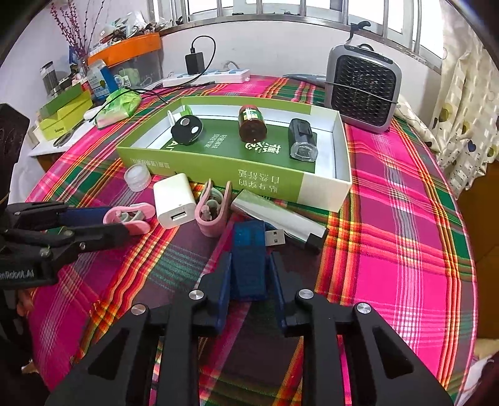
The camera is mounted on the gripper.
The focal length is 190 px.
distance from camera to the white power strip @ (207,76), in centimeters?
about 40.4 centimeters
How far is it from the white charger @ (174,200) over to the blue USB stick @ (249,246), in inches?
about 2.7 inches
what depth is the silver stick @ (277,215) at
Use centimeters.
about 13.9 centimeters
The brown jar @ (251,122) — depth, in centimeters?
about 19.3 centimeters
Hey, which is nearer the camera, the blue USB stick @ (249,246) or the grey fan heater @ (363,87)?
the blue USB stick
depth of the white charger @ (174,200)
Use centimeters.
about 13.9 centimeters
